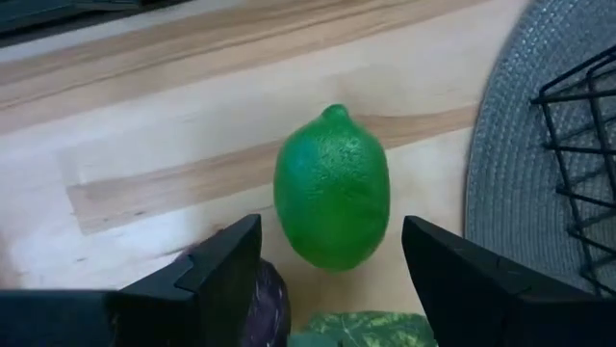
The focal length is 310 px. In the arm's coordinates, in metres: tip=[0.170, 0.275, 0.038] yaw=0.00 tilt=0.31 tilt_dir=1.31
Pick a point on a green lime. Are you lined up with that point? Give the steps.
Green lime: pixel (331, 188)
Spot straight below the gripper: (334, 224)
Gap right in the image ~ -0.001 m
Gap up in the image ~ 0.014 m
Image right, in the arm's axes = (cos(yaw), sin(yaw)) = (cos(0.00), sin(0.00)) = (1.000, 0.000)
Image up, in the arm's axes = (-sin(yaw), cos(yaw)) = (0.000, 1.000)
Move = gap right * image right + gap up * image up = -0.001 * (1.000, 0.000) + 0.014 * (0.000, 1.000) = (-0.001, 0.014) m
Target = tip + move = (0.170, 0.275) + (-0.001, 0.014) = (0.169, 0.289) m
Distance to move = sqrt((-0.001)**2 + 0.014**2) = 0.014 m
Lined up (within 0.02 m)? 0.014 < 0.02, so yes
